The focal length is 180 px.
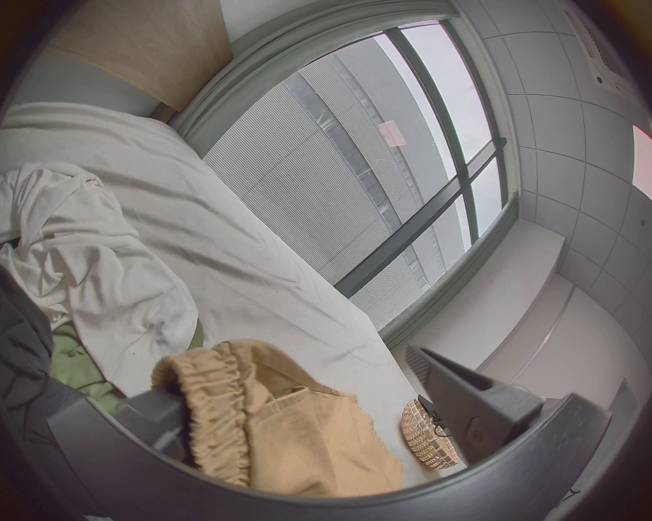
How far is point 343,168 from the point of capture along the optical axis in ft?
3.482

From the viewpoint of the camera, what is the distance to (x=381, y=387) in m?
0.538

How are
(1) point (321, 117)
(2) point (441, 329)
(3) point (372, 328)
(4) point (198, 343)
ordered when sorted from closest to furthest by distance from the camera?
(4) point (198, 343), (1) point (321, 117), (3) point (372, 328), (2) point (441, 329)

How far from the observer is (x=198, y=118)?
595mm

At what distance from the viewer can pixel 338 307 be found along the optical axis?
36.92 inches

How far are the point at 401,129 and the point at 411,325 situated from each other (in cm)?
182.2

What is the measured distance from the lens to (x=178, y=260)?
9.28 inches

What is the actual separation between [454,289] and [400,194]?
51.30 inches

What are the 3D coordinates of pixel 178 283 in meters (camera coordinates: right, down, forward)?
(-0.193, 0.030, 0.188)

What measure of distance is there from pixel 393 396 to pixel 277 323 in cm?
56.8

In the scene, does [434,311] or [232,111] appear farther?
[434,311]

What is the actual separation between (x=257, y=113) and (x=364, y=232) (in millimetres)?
1068

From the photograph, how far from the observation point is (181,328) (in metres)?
0.157

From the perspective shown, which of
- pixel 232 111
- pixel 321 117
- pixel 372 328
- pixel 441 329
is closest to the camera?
pixel 232 111

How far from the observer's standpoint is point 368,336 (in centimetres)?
100.2

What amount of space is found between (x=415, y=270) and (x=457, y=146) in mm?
1228

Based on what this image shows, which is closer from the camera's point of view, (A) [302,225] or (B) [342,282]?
(A) [302,225]

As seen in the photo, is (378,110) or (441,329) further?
(441,329)

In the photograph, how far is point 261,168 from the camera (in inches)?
35.81

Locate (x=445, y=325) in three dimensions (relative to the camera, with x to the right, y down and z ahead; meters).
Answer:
(1.350, 0.738, 1.676)

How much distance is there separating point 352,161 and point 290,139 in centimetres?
41.7

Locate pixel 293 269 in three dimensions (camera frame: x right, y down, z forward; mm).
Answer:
(-139, 41, 756)

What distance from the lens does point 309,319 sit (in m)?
0.516
